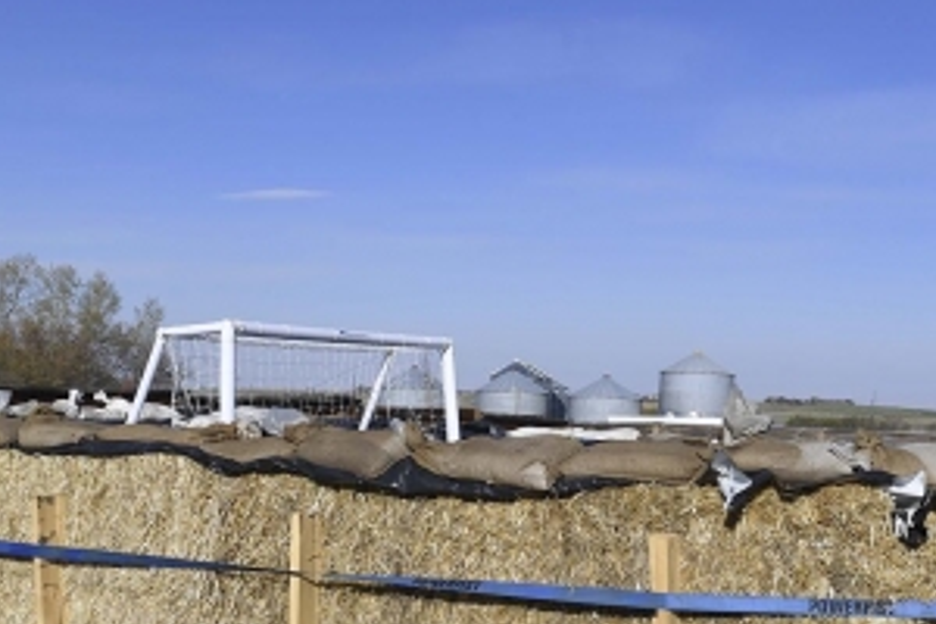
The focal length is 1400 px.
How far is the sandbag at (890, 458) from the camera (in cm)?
533.2
